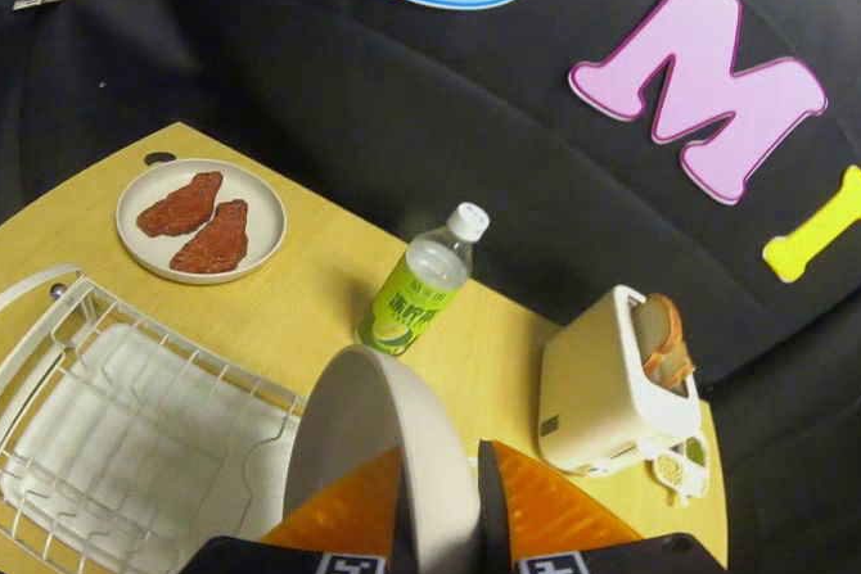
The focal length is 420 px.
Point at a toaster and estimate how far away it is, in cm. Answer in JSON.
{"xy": [605, 393], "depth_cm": 38.8}
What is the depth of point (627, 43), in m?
0.424
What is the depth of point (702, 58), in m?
0.418
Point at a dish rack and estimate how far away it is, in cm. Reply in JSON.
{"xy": [118, 442], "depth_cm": 22.7}
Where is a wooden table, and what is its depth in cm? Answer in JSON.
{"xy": [292, 294], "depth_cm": 43.3}
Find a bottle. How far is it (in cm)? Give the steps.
Location: (423, 285)
Edge pixels: (398, 260), (454, 295)
Apparent size = sqrt((454 - 398)^2 + (295 - 260)^2) = 66 px
Actual size: about 5.8 cm
Distance = focal length * actual size / apparent size = 420 * 5.8 / 66 = 36.9 cm
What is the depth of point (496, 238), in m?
0.658
